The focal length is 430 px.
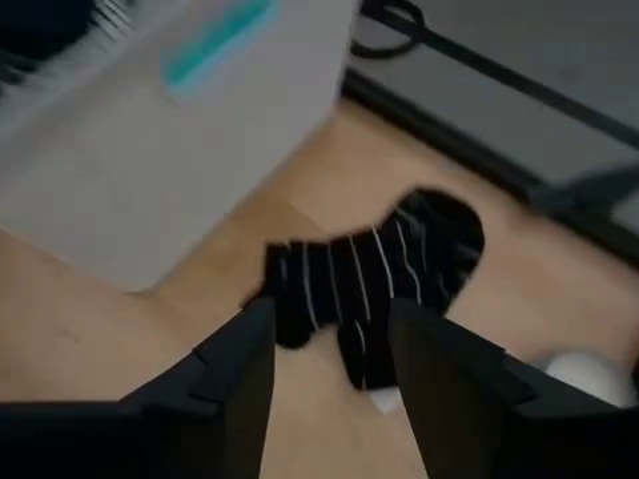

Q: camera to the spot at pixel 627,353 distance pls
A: 34.6 centimetres
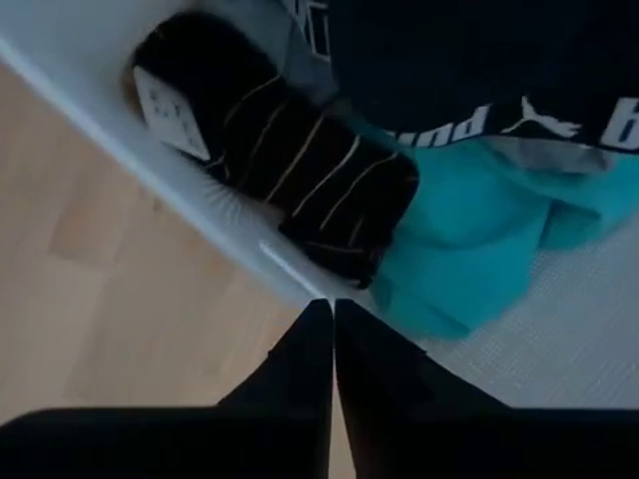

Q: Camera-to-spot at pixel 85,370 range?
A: 30.9 centimetres
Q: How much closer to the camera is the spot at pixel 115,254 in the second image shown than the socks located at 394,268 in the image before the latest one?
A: 5.0 centimetres
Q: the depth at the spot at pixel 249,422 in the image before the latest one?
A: 7.3 centimetres
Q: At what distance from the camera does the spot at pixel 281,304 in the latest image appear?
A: 34.2 centimetres
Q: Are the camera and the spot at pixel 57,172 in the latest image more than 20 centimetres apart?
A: yes
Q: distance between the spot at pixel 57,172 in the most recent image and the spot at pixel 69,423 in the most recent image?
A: 31.3 centimetres
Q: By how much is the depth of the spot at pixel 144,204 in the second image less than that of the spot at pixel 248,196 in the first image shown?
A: 7.7 centimetres
